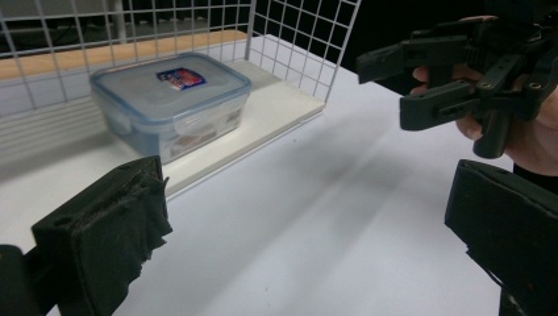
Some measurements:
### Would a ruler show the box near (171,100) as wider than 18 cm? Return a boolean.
False

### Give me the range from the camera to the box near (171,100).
23.1 cm

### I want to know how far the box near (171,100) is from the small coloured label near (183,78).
4.1 cm

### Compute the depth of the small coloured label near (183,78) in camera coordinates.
26.2 cm

